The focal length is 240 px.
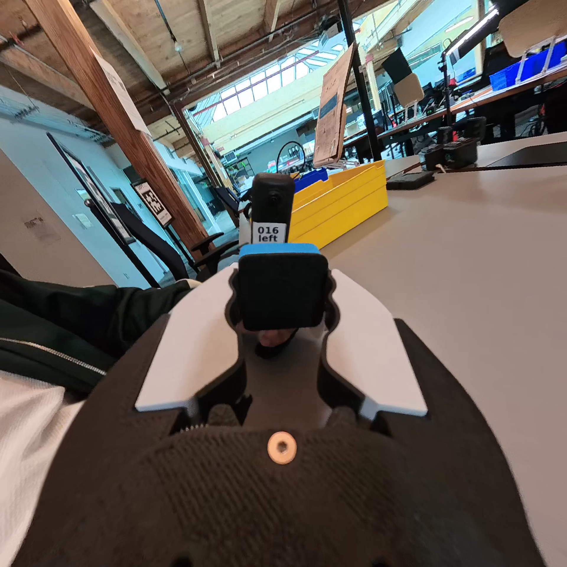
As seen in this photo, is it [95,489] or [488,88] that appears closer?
[95,489]

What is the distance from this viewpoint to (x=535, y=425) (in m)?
0.139

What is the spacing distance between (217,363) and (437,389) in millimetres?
64

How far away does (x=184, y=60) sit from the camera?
182.02 inches

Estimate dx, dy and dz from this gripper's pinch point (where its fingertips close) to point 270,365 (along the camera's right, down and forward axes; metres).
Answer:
(-0.015, 0.103, 0.134)

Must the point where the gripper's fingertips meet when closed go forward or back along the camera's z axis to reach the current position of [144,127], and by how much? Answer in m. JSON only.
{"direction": "forward", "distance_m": 1.511}

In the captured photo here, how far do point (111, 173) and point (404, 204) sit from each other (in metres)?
6.181

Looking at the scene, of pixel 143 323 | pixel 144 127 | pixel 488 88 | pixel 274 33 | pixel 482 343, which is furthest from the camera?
pixel 274 33

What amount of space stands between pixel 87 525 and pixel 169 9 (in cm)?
546.8

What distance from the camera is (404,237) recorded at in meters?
0.403

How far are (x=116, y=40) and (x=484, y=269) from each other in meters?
5.475

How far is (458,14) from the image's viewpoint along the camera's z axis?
489.7 centimetres

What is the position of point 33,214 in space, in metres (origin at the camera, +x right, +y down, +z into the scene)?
(-3.237, -0.898, 3.084)

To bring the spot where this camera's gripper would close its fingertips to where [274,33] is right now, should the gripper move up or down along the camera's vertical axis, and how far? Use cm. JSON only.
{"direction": "up", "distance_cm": 474.5}

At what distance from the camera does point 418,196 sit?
1.776ft

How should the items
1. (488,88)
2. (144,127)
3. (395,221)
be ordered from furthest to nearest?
1. (488,88)
2. (144,127)
3. (395,221)

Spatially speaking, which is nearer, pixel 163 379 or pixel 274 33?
pixel 163 379

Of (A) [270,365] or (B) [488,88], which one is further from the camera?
(B) [488,88]

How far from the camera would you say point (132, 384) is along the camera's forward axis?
6.7 cm

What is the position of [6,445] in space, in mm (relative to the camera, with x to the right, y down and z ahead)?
(-222, 130, 190)

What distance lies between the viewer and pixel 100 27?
3.177m

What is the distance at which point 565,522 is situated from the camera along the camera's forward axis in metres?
0.108

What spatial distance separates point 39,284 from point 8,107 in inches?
181.94

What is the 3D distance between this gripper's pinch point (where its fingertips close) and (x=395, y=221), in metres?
0.418

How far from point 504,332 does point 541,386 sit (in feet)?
0.166

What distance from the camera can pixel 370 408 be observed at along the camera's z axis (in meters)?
0.064

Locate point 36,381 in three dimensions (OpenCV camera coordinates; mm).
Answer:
(-260, 102, 250)
